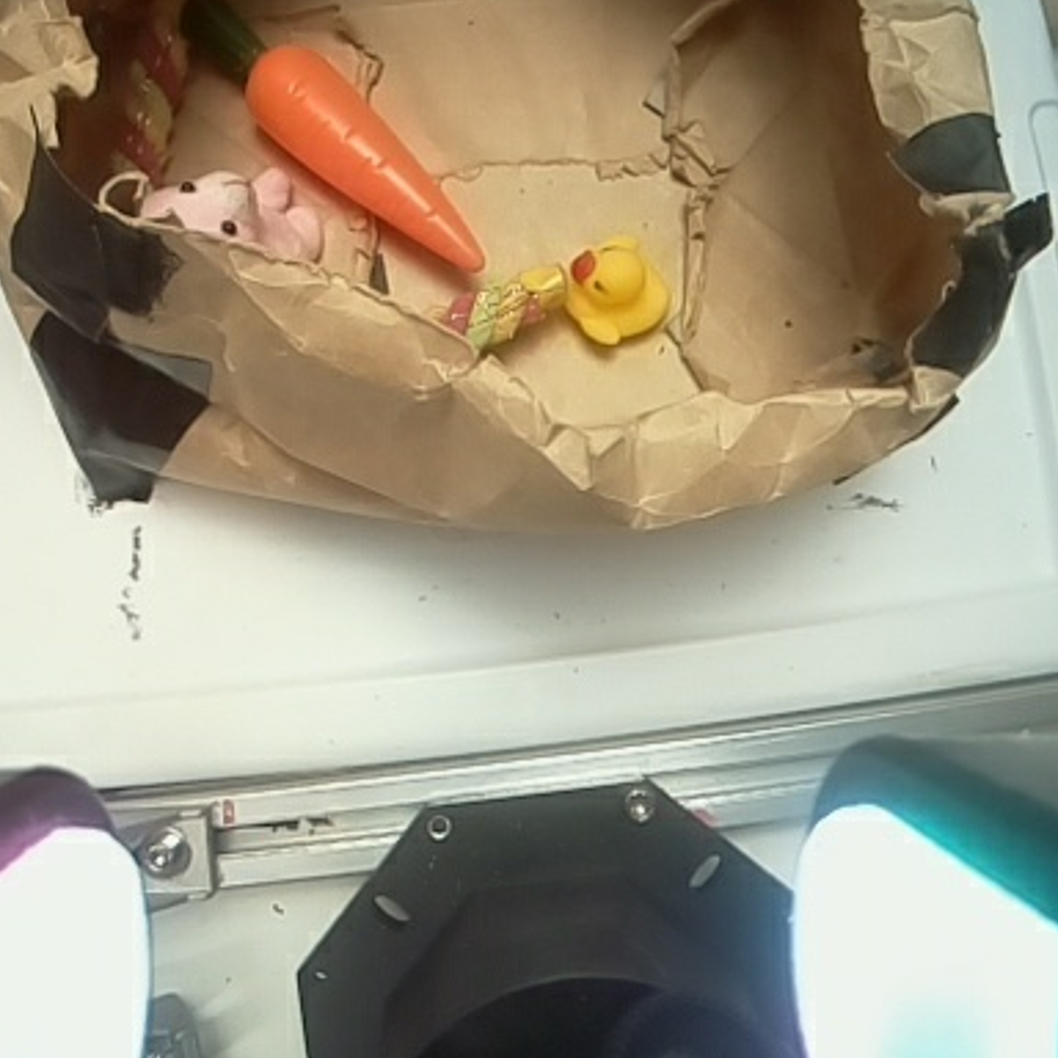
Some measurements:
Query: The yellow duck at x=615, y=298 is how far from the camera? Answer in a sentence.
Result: Seen from the camera, the yellow duck at x=615, y=298 lies at a depth of 28.1 cm.
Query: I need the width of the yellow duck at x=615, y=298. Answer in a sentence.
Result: From the image, the width of the yellow duck at x=615, y=298 is estimated at 2.8 cm.
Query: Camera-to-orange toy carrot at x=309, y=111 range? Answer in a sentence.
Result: Along the camera's viewing axis, the orange toy carrot at x=309, y=111 is 28.4 cm out.
